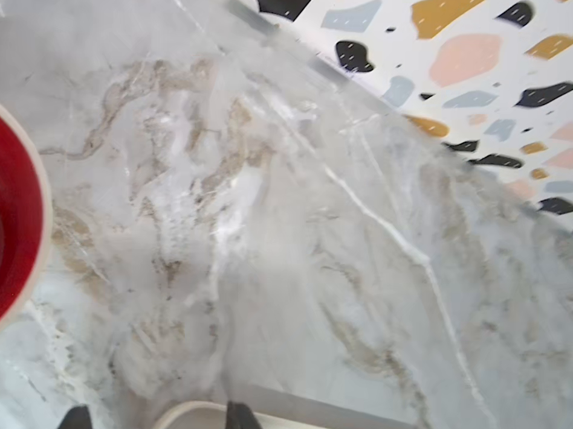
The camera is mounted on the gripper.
**how far away is the spot at pixel [417, 41] from the camera in this shot**
about 15 inches

**Looking at this photo, is the spot at pixel [214, 152] or the spot at pixel [254, 41] farther from where the picture was taken?**
the spot at pixel [254, 41]

**What's the depth of the spot at pixel [306, 346] in this frame?**
about 12 inches

**What depth would a depth sensor at the camera report for the spot at pixel [101, 400]?**
about 8 inches

**Tell me how far into the scene the spot at pixel [345, 322] sits, measured from the camera.**
about 13 inches

